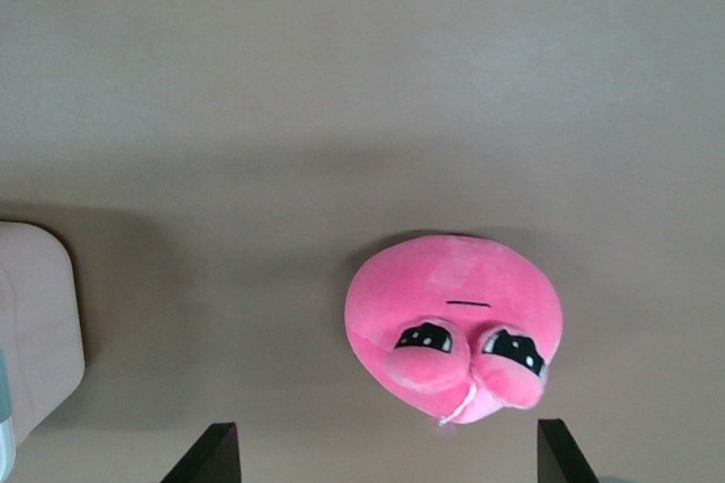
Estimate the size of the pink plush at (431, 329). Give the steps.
Actual size ≈ 18.4 cm
Edges: (347, 329), (560, 329)
Size in pixels = 560 - 347 = 213 px
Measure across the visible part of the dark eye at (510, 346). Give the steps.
Actual size ≈ 4.3 cm
Edges: (490, 338), (543, 360)
Size in pixels = √((543 - 490)² + (360 - 338)²) = 57 px
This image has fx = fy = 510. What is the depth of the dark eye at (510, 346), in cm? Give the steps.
Depth = focal length · actual size / size in pixels = 510 · 4.3 / 57 = 38.5 cm
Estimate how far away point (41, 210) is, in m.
0.509
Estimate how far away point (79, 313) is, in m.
0.537
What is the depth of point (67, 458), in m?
0.588
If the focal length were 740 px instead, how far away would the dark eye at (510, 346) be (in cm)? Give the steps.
Depth = focal length · actual size / size in pixels = 740 · 4.3 / 57 = 55.8 cm
